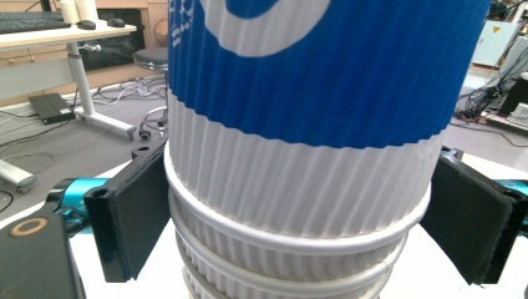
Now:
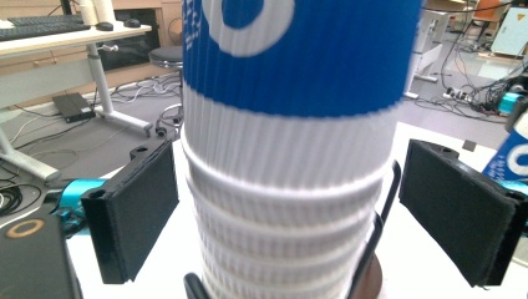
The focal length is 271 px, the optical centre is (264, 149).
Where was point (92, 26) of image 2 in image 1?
[73, 24]
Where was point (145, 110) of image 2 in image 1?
[128, 112]
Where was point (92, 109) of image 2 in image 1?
[72, 110]
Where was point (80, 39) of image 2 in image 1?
[60, 37]
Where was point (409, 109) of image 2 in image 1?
hidden
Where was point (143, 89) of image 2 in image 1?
[127, 90]
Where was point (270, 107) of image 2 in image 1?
[290, 129]
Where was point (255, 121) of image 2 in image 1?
[268, 147]
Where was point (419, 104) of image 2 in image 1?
hidden
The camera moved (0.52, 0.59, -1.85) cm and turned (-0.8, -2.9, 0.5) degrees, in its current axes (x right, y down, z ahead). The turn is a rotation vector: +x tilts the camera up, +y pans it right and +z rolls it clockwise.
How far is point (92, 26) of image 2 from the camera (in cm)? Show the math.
Match in image 1: (73, 24)
Lens distortion: small
Corrected for the turn = (73, 24) rotated by (0.8, 2.9, -0.5) degrees = (91, 25)
Shift in x = 91 - 92 = -1 px, too small to triangulate
Estimated depth ~ 132.8 cm
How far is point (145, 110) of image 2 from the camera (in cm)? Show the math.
Match in image 1: (128, 112)
Lens distortion: small
Corrected for the turn = (128, 112) rotated by (0.8, 2.9, -0.5) degrees = (144, 110)
Shift in x = 144 - 145 = -1 px, too small to triangulate
Estimated depth ~ 203.1 cm
